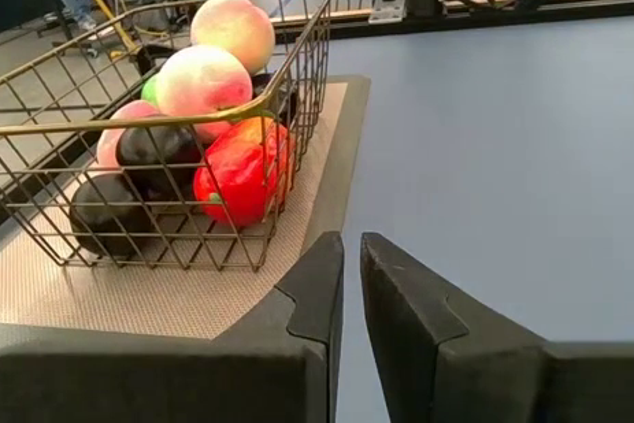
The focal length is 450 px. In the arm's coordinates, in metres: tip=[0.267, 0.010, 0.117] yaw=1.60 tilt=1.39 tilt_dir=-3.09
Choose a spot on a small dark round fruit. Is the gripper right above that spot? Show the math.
Small dark round fruit: pixel (92, 218)
Going straight down, the gripper lands: below the image
Error right in the image ≈ -0.174 m
Error up in the image ≈ 0.165 m
Image right, in the arm's axes = (cos(yaw), sin(yaw)) = (cos(1.60), sin(1.60)) = (-0.029, 1.000)
Image up, in the arm's axes = (-sin(yaw), cos(yaw)) = (-1.000, -0.029)
Move = error right · image right + error up · image up = -0.174 · (-0.029, 1.000) + 0.165 · (-1.000, -0.029) = (-0.160, -0.179) m
New position = tip + move = (0.267, 0.010) + (-0.160, -0.179) = (0.107, -0.169) m
Distance to move = √((-0.160)² + (-0.179)²) = 0.240 m
Lined up (within 0.02 m)? 0.240 ≥ 0.02, so no
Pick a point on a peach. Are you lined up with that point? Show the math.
Peach: pixel (232, 26)
Going straight down, the gripper lands: below the image
Error right in the image ≈ -0.081 m
Error up in the image ≈ 0.322 m
Image right, in the arm's axes = (cos(yaw), sin(yaw)) = (cos(1.60), sin(1.60)) = (-0.029, 1.000)
Image up, in the arm's axes = (-sin(yaw), cos(yaw)) = (-1.000, -0.029)
Move = error right · image right + error up · image up = -0.081 · (-0.029, 1.000) + 0.322 · (-1.000, -0.029) = (-0.320, -0.090) m
New position = tip + move = (0.267, 0.010) + (-0.320, -0.090) = (-0.053, -0.080) m
Distance to move = √((-0.320)² + (-0.090)²) = 0.332 m
Lined up (within 0.02 m)? 0.332 ≥ 0.02, so no
